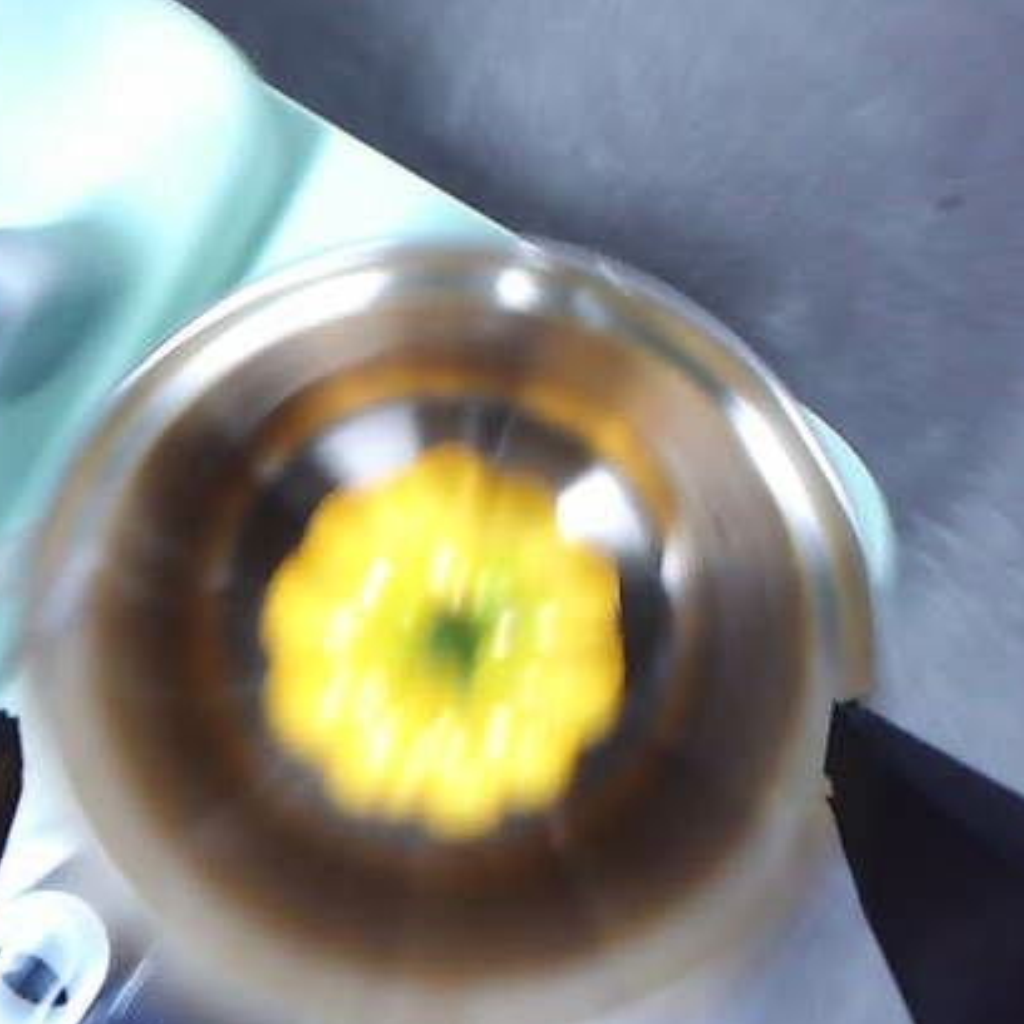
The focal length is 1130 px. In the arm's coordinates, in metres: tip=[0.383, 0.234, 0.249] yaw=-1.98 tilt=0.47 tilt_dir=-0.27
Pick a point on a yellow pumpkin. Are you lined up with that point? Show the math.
Yellow pumpkin: at (448, 636)
Where the gripper would land: (462, 670)
Error right in the picture ≈ -0.003 m
Error up in the picture ≈ 0.006 m
Picture right, in the arm's axes = (cos(yaw), sin(yaw)) = (cos(-1.98), sin(-1.98)) = (-0.398, -0.917)
Picture up, in the arm's axes = (-sin(yaw), cos(yaw)) = (0.917, -0.398)
Move = error right × picture right + error up × picture up = -0.003 × (-0.398, -0.917) + 0.006 × (0.917, -0.398) = (0.007, 0.000) m
Goal = tip + move = (0.383, 0.234) + (0.007, 0.000) = (0.390, 0.234) m
Distance to move = √(0.007² + 0.000²) = 0.007 m
Lined up (within 0.02 m)? 0.007 < 0.02, so yes
